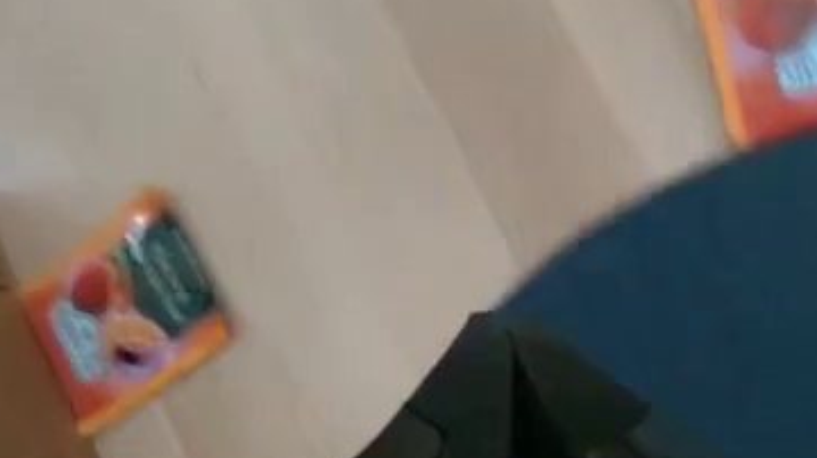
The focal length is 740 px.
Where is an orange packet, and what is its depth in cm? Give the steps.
Position in the image: (128, 318)
Opposite edges: (82, 245), (165, 386)
Size in the image = √((165 − 82)² + (386 − 245)²) = 164 px
Actual size ≈ 6.3 cm
Distance = focal length × actual size ÷ size in the image = 740 × 6.3 ÷ 164 = 28.4 cm
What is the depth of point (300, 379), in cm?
25.0
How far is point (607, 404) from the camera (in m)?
0.077
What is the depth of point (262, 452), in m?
0.253
